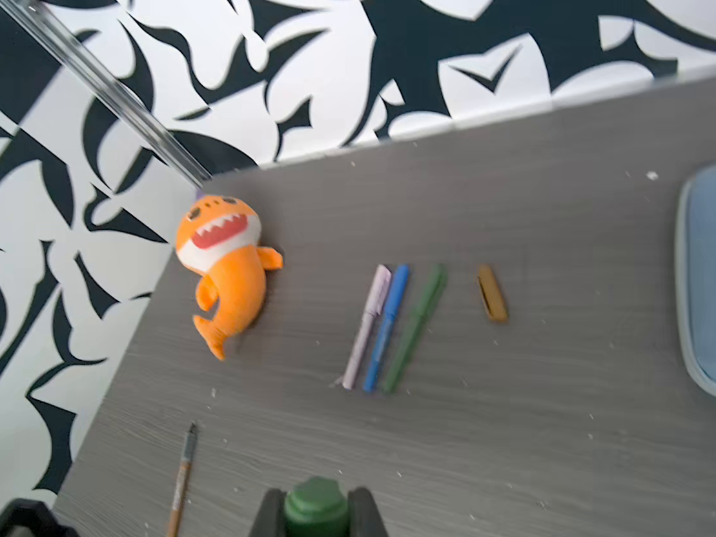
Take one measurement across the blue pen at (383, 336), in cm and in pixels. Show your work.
Actual size ≈ 13.7 cm
Edges: (367, 392), (404, 265)
Size in pixels = √((404 - 367)² + (392 - 265)²) = 132 px
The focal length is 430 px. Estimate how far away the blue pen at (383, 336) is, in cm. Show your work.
Depth = focal length · actual size / size in pixels = 430 · 13.7 / 132 = 44.6 cm
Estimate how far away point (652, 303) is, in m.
0.352
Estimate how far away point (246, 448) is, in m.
0.498
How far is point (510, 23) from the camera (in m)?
0.481
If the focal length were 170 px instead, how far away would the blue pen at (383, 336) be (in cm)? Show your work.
Depth = focal length · actual size / size in pixels = 170 · 13.7 / 132 = 17.6 cm
